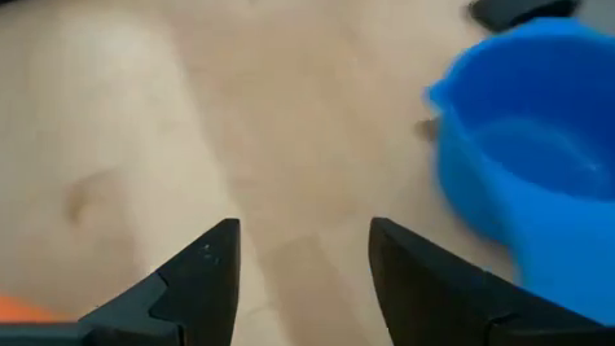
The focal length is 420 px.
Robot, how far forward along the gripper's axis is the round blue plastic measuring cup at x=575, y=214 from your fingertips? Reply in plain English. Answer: To be level with the round blue plastic measuring cup at x=575, y=214, the gripper must still advance 1.1cm.
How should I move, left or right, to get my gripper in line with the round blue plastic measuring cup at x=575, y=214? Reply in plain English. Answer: The round blue plastic measuring cup at x=575, y=214 lies to the gripper's right.
